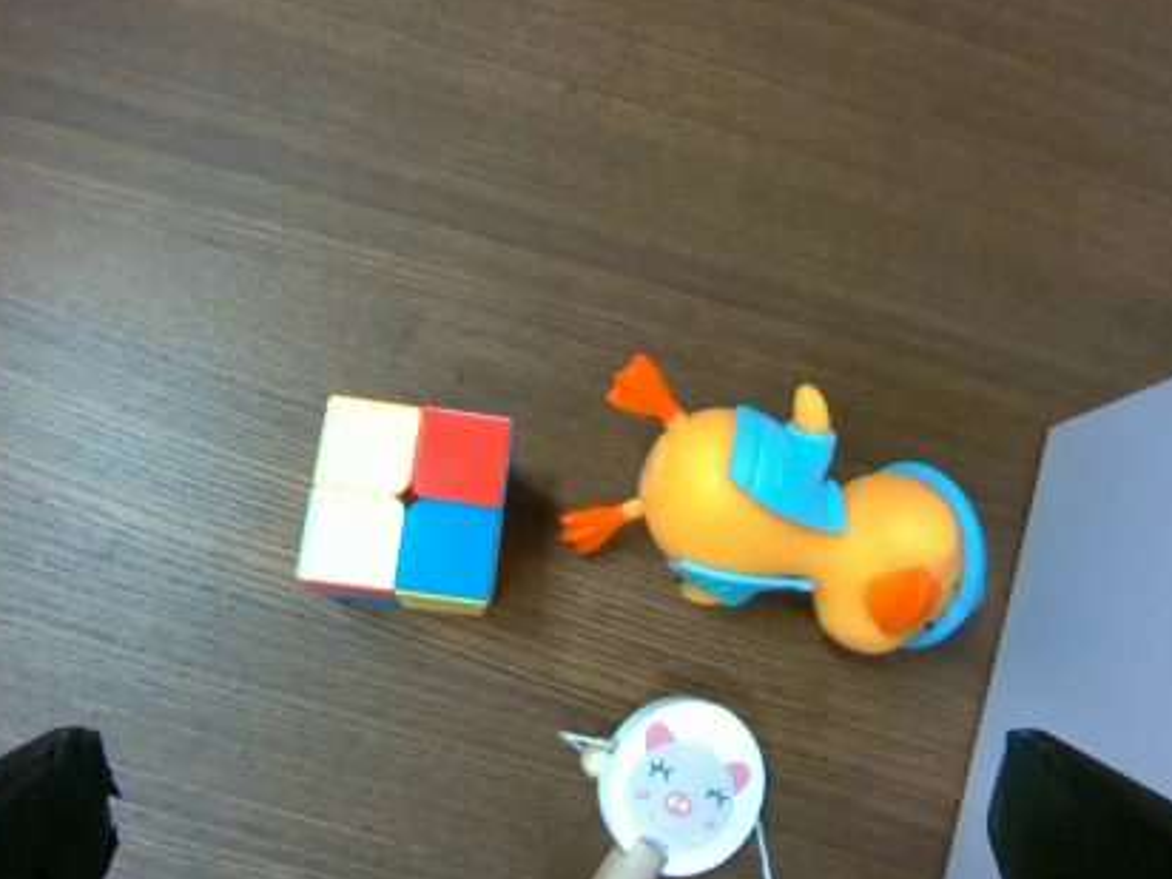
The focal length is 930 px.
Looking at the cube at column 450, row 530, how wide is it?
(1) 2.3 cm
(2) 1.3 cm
1

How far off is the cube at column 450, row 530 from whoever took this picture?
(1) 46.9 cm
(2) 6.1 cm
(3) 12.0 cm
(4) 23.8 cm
4

